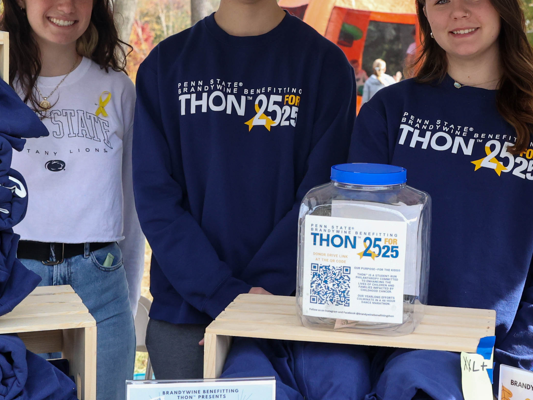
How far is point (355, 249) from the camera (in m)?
1.62
